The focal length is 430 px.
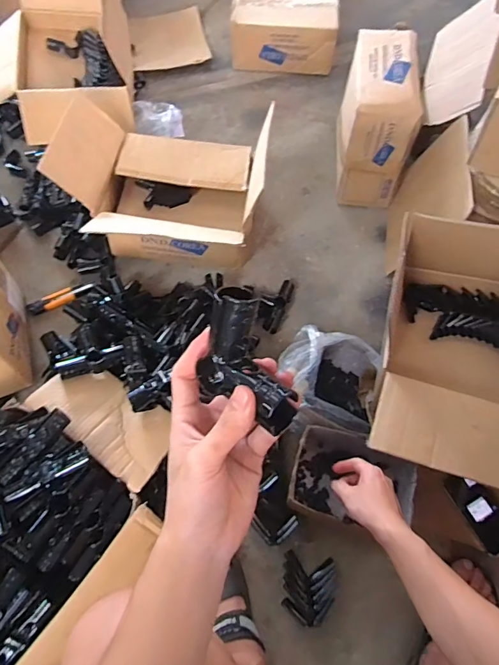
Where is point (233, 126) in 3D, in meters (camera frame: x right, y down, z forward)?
(-0.049, -0.625, 1.316)

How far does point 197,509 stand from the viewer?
292 mm

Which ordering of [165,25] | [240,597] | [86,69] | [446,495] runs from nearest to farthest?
[240,597] < [446,495] < [86,69] < [165,25]

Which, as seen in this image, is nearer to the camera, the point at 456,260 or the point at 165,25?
the point at 456,260

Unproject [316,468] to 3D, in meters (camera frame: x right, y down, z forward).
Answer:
(0.128, 0.261, 0.833)

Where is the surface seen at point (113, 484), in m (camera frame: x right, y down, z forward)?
(-0.218, 0.244, 0.694)

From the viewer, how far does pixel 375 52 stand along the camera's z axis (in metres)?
1.02

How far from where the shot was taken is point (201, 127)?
1.32 metres

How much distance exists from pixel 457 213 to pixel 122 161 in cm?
75.4

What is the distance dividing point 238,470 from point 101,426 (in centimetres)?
48.0

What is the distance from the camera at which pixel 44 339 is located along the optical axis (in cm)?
86.3

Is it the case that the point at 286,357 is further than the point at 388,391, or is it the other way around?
the point at 286,357

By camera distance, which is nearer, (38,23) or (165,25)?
(38,23)

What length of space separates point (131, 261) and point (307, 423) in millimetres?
593

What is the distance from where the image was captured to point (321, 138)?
1.29 m

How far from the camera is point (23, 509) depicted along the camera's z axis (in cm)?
64.9

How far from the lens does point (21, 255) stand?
1.09 meters

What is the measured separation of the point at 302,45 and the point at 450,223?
92.2 centimetres

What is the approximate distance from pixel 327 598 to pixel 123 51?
1378mm

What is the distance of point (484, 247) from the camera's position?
81.3cm

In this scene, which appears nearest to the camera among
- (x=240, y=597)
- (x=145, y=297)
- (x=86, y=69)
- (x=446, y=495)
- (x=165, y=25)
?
(x=240, y=597)

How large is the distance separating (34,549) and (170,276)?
0.62 m

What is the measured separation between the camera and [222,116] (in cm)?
134.1
